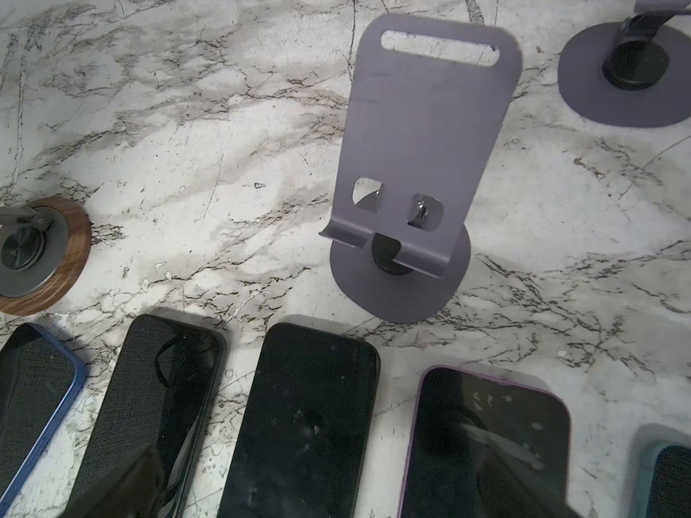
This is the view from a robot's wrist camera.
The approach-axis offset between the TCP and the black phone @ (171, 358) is 0.106 m.
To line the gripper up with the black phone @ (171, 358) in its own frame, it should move 0.100 m left and 0.048 m down.
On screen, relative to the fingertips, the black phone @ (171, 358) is higher.
